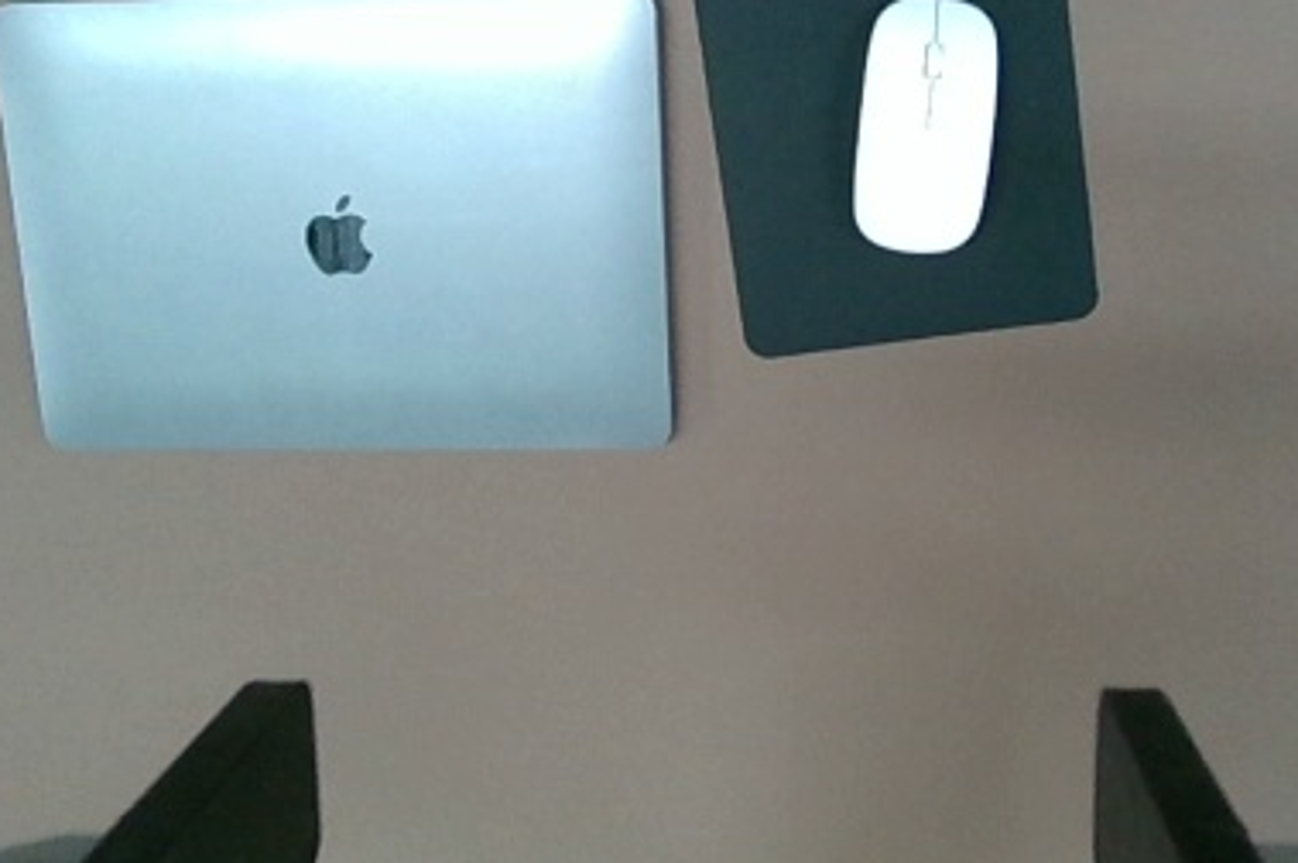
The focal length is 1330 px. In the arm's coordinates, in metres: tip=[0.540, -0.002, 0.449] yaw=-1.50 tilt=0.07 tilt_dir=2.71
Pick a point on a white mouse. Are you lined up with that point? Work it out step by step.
White mouse: at (933, 49)
Going straight down, the gripper lands at: (800, 240)
Offset right in the picture: about 0.059 m
Offset up in the picture: about 0.086 m
Picture right, in the arm's axes = (cos(yaw), sin(yaw)) = (cos(-1.50), sin(-1.50)) = (0.071, -0.997)
Picture up, in the arm's axes = (-sin(yaw), cos(yaw)) = (0.997, 0.071)
Move = offset right * picture right + offset up * picture up = 0.059 * (0.071, -0.997) + 0.086 * (0.997, 0.071) = (0.090, -0.053) m
Goal = tip + move = (0.540, -0.002) + (0.090, -0.053) = (0.630, -0.055) m
Length of the move = sqrt(0.090^2 + (-0.053)^2) = 0.104 m
Lined up (within 0.02 m)? 0.104 >= 0.02, so no
